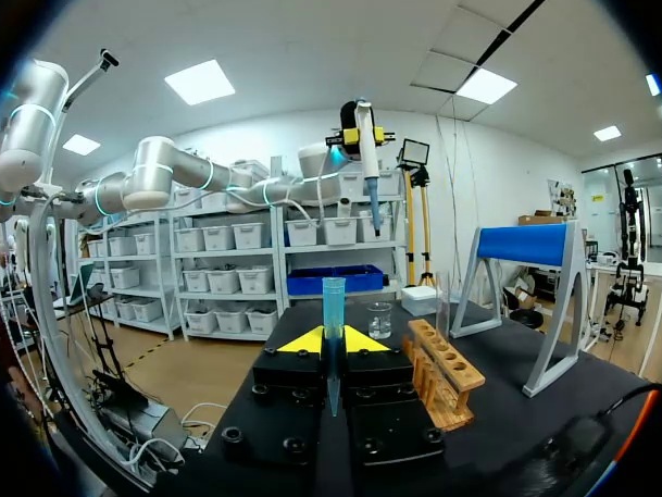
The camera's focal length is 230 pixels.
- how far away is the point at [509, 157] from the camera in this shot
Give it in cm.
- Maybe 256 centimetres.
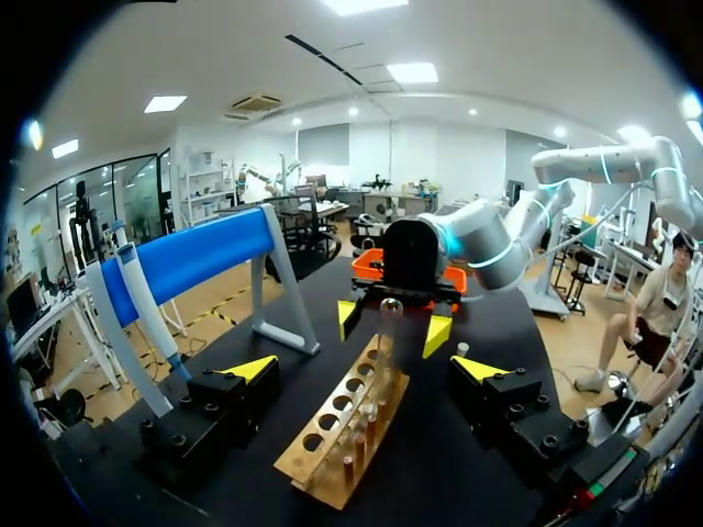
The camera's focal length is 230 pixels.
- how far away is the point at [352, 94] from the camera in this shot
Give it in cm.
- Maybe 314 centimetres.
